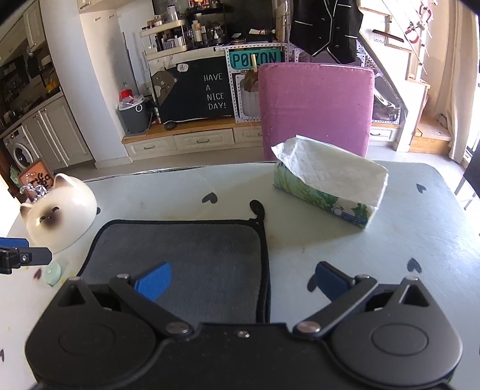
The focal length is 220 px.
What's the length of the vector from the point at (335,85) to the tissue box near (327,189)? Answer: Approx. 118.5 cm.
What's the length of the vector from the point at (337,287) to the point at (375,292)? Answer: Approx. 2.7 cm.
What's the length of the vector from the point at (295,169) to the point at (399,195)? Answer: Approx. 22.4 cm.
What's the length of the vector from the point at (309,231) to the point at (302,293)? Answer: Approx. 9.8 cm.
Does the point at (375,292) lie farther from the camera than the tissue box near (327,189)? Answer: No.
How far does the camera sit from the point at (309,231)? Answer: Approx. 32.0 cm.
From where the camera sits, does the point at (399,195) lie nearer than the point at (335,85)? Answer: Yes.
